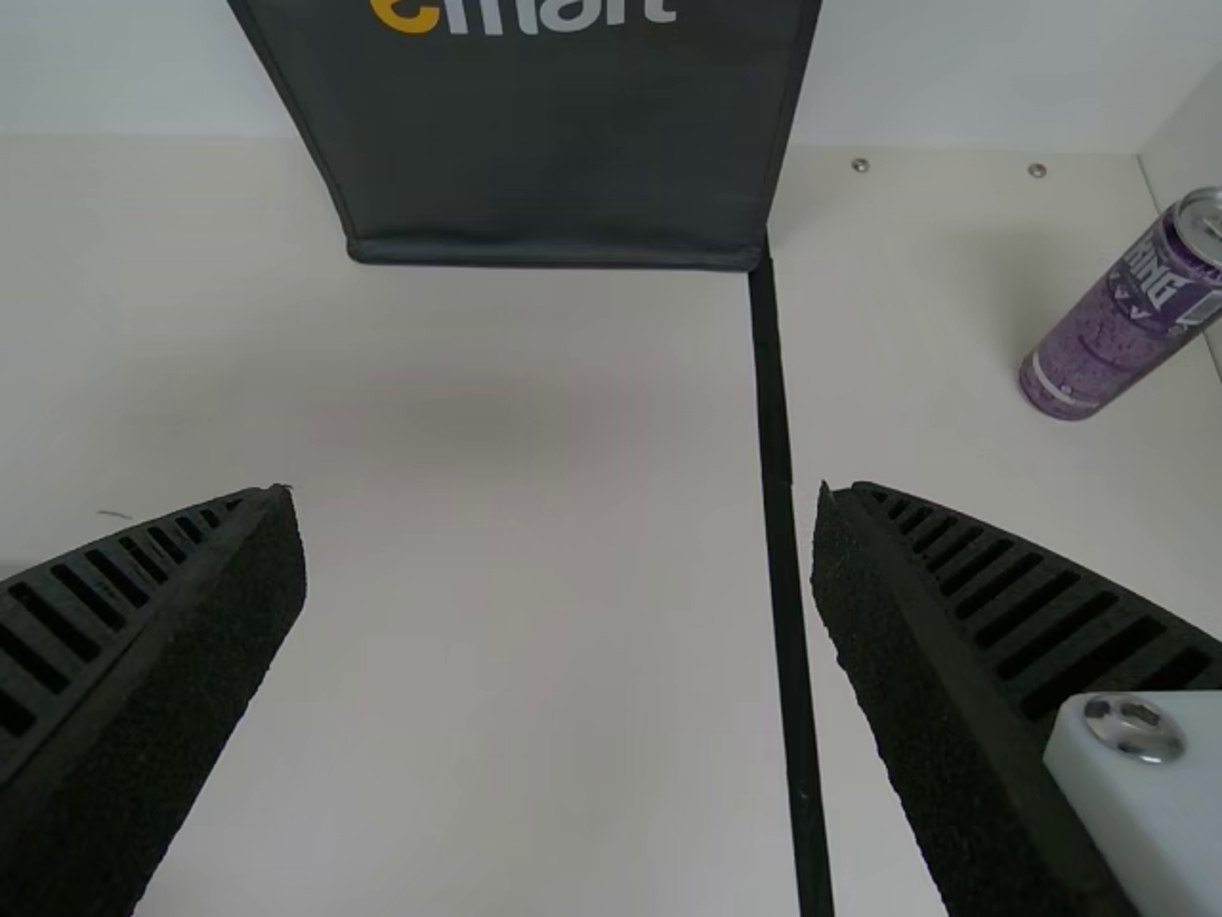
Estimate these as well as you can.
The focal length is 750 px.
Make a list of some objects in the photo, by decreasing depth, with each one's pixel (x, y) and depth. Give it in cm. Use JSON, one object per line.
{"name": "black emart bag", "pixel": [506, 132], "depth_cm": 44.1}
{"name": "purple soda can", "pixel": [1165, 291], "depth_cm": 38.5}

